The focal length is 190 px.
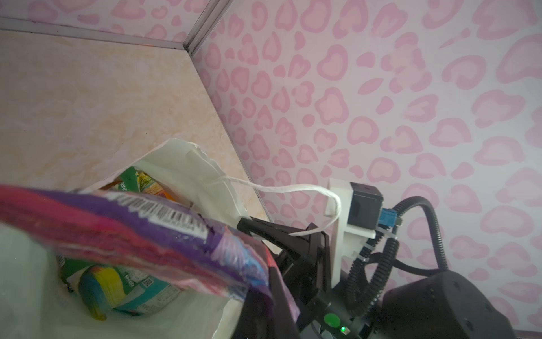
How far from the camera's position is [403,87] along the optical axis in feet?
1.327

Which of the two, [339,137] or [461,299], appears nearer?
[461,299]

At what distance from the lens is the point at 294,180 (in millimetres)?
629

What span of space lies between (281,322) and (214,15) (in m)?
0.675

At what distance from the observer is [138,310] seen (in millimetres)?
280

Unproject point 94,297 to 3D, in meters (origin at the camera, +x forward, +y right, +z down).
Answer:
(0.233, -0.209, 0.147)

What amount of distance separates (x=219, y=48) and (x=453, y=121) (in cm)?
62.5

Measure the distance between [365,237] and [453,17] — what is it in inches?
16.65

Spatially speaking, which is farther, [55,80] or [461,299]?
[55,80]

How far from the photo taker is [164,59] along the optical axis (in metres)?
0.522

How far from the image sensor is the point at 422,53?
1.219 feet

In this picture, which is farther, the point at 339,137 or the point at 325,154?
the point at 325,154

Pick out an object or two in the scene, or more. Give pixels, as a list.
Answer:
- purple snack packet (132, 228)

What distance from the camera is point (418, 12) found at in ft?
1.161

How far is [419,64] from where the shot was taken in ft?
1.242

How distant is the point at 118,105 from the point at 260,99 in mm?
358

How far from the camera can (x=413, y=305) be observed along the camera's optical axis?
0.507 ft

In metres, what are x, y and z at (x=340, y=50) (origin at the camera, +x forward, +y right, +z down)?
(0.438, 0.176, -0.256)
